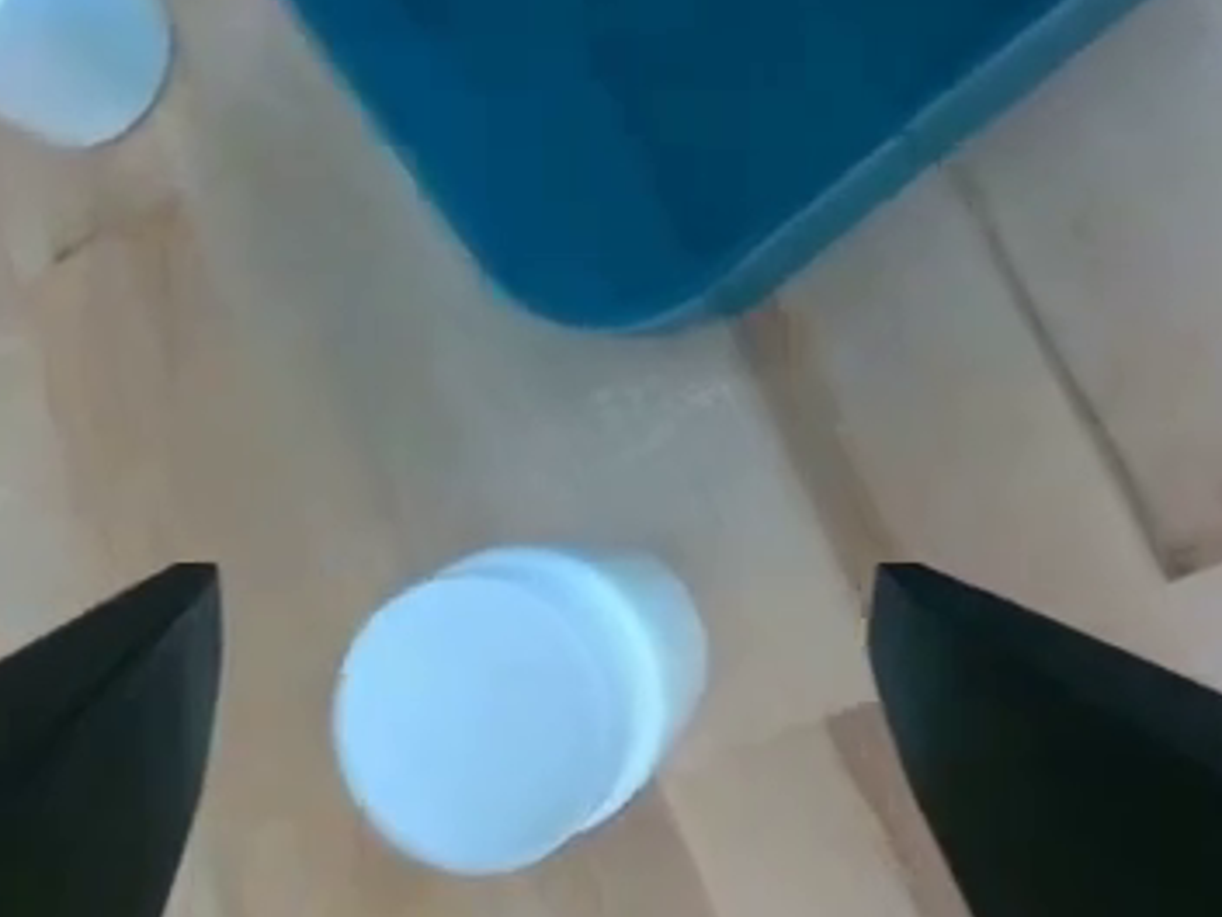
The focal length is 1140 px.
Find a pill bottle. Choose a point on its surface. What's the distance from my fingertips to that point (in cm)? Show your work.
Where the fingertips would meet: pixel (574, 625), depth ≈ 10.9 cm
Pill bottle: pixel (508, 696), depth ≈ 13.5 cm
Forward = object depth - fingertip depth = 13.5 - 10.9 = 2.6 cm
Right of the fingertips ≈ -0.5 cm
Down from the fingertips ≈ 1.3 cm
Straight-line distance = sqrt(forward^2 + right^2 + down^2) = sqrt(2.6^2 + (-0.5)^2 + 1.3^2) = 2.9 cm
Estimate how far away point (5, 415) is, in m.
0.247
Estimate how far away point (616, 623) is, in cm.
14.4
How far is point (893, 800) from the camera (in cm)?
18.6
